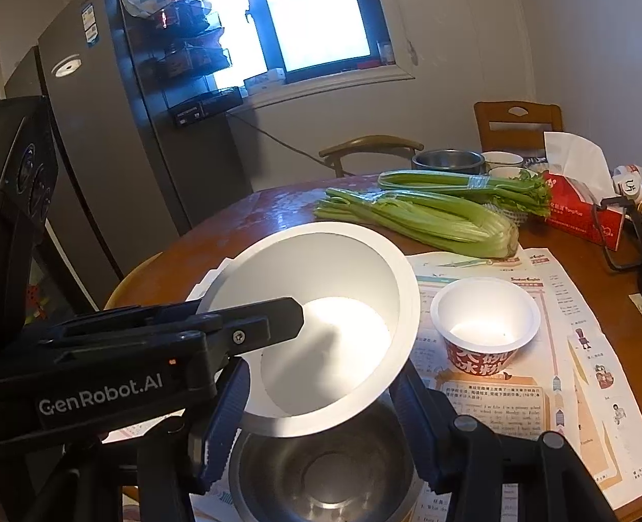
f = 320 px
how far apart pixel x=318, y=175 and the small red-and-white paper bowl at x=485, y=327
Close to 1369 mm.
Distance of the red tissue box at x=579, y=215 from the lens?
That's 374 mm.
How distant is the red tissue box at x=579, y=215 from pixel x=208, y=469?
It comes to 559 mm.
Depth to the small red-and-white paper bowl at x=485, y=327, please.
The camera is 301 mm from the small red-and-white paper bowl at x=485, y=327.
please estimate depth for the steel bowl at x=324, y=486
The depth is 205 mm.
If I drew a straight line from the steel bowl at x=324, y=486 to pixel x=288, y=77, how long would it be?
They're about 1610 mm apart.
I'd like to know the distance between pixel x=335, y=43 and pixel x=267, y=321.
Somewhere around 1599 mm.
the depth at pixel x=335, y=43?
It's 1276 mm away.
